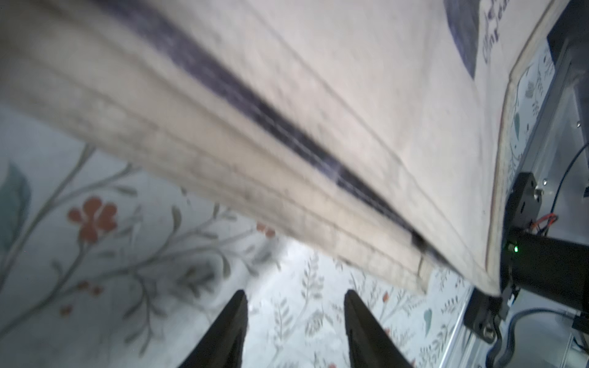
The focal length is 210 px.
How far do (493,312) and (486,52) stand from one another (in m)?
0.262

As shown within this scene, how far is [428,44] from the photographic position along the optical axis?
0.280ft

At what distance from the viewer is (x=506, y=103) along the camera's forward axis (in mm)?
185

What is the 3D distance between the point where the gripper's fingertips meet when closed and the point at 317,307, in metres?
0.049

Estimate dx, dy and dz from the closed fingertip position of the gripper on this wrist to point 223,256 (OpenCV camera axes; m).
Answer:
(-0.036, -0.016, 0.009)

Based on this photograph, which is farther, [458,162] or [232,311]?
[458,162]

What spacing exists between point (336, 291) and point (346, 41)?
0.447 ft

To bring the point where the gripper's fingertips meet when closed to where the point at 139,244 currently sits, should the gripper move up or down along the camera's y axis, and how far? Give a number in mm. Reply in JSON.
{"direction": "up", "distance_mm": 26}

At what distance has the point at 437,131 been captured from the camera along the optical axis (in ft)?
0.305

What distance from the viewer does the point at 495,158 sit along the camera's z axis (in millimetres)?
168

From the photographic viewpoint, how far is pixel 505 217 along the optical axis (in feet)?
0.839

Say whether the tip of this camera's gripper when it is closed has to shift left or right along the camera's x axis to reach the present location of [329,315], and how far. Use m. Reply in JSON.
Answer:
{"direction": "right", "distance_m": 0.024}

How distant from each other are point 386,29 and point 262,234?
0.098 metres

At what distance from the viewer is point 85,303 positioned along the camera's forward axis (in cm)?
8.2

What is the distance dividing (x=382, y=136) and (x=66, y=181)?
4.49 inches

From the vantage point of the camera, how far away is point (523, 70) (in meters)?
0.194

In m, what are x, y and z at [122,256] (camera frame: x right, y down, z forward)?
(-0.072, 0.028, 0.086)

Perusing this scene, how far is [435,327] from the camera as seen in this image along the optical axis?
0.672ft

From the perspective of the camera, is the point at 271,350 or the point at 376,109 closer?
the point at 376,109

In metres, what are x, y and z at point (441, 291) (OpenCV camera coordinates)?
(0.145, 0.100, 0.204)

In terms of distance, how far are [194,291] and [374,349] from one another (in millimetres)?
82

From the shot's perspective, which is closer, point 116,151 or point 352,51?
point 352,51

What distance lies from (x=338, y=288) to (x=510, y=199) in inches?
10.62

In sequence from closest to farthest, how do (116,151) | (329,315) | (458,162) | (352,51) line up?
(352,51), (116,151), (458,162), (329,315)

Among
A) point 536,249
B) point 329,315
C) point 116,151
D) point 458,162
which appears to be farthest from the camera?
point 536,249

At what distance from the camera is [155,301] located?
0.093 metres

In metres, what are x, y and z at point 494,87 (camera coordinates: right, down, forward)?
(0.160, -0.072, 0.165)
